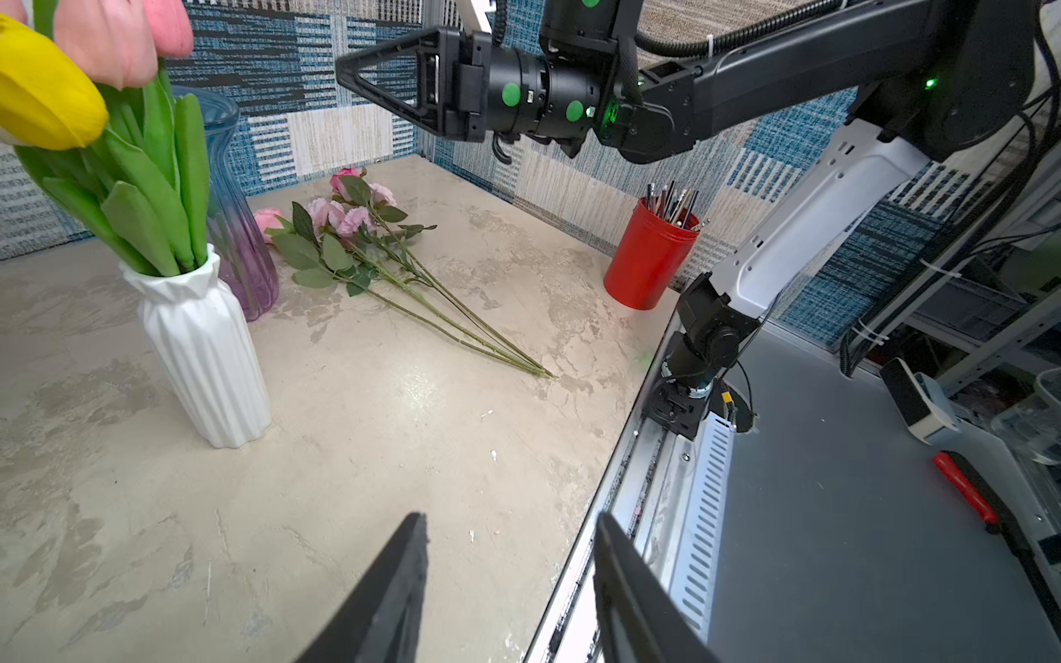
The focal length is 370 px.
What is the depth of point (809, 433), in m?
0.532
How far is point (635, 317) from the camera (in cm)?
64.7
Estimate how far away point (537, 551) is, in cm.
34.5
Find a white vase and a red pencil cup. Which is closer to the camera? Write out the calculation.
White vase: at (193, 321), depth ≈ 25.9 cm
Red pencil cup: at (654, 247), depth ≈ 59.6 cm
Compare the depths: 25.9 < 59.6
Closer: white vase
